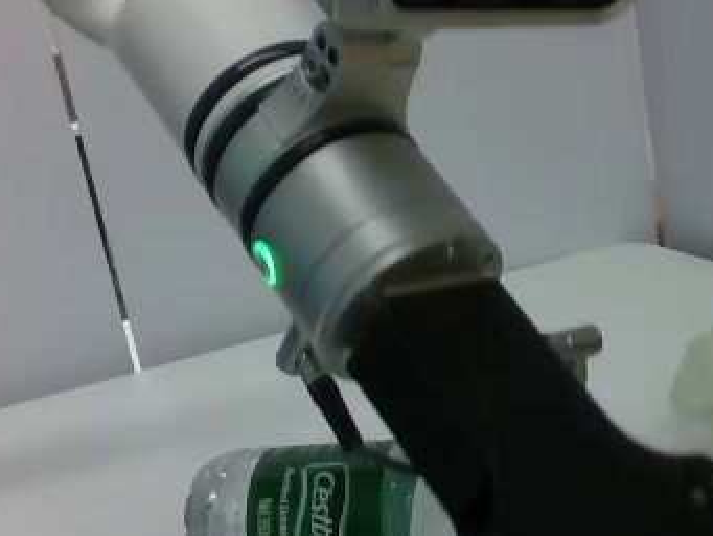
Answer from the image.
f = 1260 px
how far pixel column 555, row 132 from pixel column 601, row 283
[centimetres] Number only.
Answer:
13.1
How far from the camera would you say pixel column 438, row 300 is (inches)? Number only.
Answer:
13.1
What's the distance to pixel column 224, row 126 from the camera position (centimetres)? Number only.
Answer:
36.6
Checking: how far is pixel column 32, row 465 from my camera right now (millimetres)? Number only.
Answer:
728
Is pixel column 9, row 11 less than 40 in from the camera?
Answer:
Yes.
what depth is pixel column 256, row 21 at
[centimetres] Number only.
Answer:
38.0
